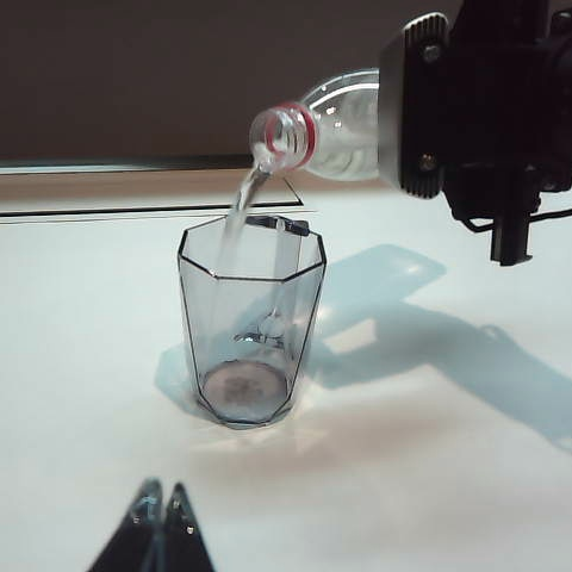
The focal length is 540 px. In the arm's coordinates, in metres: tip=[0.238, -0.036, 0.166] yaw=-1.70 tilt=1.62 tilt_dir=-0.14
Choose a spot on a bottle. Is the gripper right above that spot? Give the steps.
Bottle: at (323, 134)
Going straight down, the gripper lands: below the image
Offset right in the image: about 0.065 m
Offset up in the image: about 0.231 m
Image right, in the arm's axes = (cos(yaw), sin(yaw)) = (cos(-1.70), sin(-1.70)) = (-0.129, -0.992)
Image up, in the arm's axes = (-sin(yaw), cos(yaw)) = (0.992, -0.129)
Move = offset right * image right + offset up * image up = 0.065 * (-0.129, -0.992) + 0.231 * (0.992, -0.129) = (0.221, -0.094) m
Goal = tip + move = (0.238, -0.036) + (0.221, -0.094) = (0.459, -0.130) m
Distance to move = sqrt(0.221^2 + (-0.094)^2) = 0.240 m
Lined up (within 0.02 m)? 0.240 >= 0.02, so no
